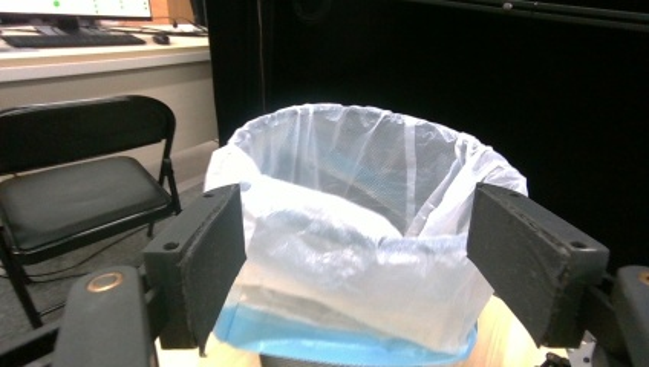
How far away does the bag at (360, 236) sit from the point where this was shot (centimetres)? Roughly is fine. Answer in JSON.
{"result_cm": 18}
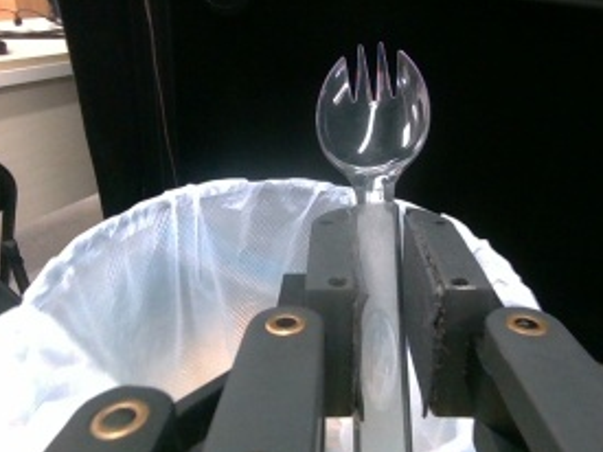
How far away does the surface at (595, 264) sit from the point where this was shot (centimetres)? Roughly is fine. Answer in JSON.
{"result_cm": 118}
